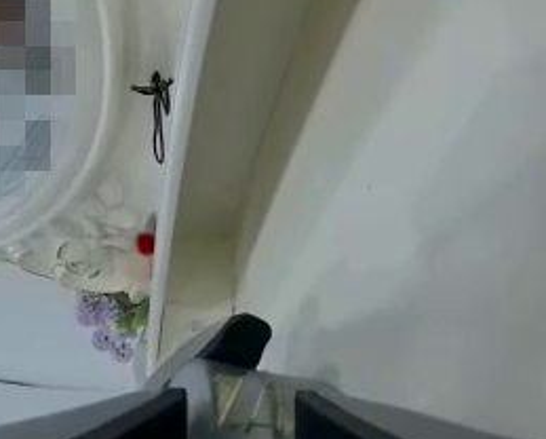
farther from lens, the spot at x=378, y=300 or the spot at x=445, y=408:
the spot at x=378, y=300
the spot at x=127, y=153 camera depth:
29 cm
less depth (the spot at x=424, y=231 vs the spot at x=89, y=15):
the spot at x=424, y=231
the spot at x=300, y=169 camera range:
21 cm
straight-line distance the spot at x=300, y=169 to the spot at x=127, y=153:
18 cm
